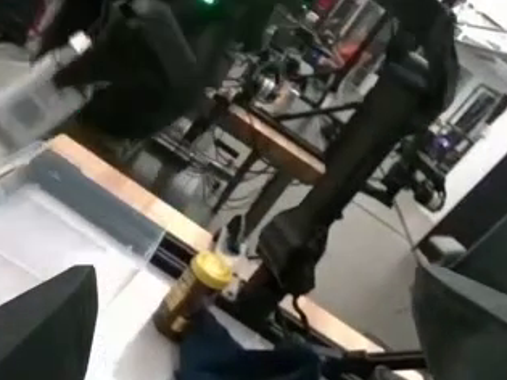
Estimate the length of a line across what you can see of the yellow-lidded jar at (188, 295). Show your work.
True span ≈ 11.3 cm
Endpoints: (160, 329), (222, 257)
Span in pixels = √((222 - 160)² + (329 - 257)²) = 95 px
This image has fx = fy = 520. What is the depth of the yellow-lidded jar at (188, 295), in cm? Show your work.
Depth = focal length × true span / span in pixels = 520 × 11.3 / 95 = 61.9 cm
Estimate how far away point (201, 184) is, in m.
2.993
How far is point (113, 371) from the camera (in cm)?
53.5
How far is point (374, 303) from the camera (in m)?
3.038
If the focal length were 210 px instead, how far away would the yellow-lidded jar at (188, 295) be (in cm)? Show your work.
Depth = focal length × true span / span in pixels = 210 × 11.3 / 95 = 25.0 cm
